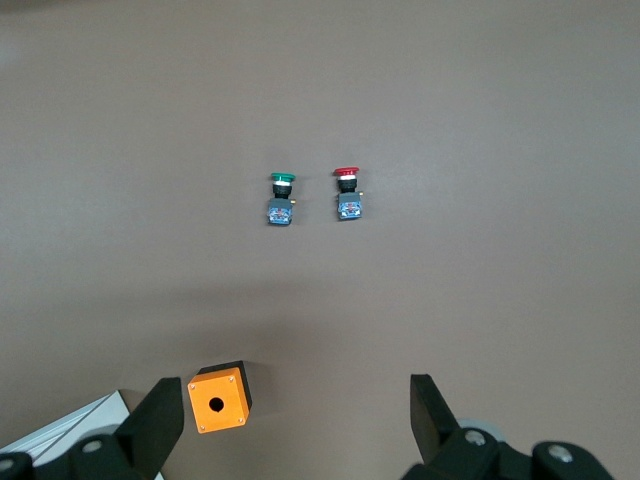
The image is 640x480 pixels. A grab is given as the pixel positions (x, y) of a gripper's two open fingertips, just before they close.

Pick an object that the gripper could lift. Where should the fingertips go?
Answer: [[265, 197], [299, 200]]

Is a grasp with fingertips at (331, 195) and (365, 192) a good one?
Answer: Yes

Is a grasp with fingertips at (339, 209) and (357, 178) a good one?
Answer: No

